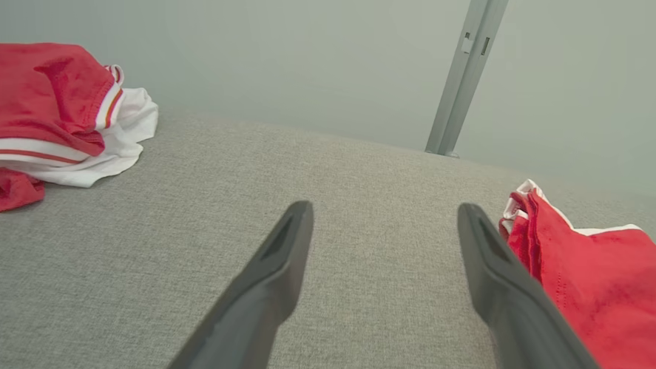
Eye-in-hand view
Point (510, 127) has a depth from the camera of 79.2 cm.
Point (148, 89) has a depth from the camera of 79.1 cm.
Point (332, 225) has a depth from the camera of 30.5 cm.
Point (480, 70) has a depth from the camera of 73.6 cm.
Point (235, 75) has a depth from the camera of 76.8 cm.
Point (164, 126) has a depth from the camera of 42.8 cm.
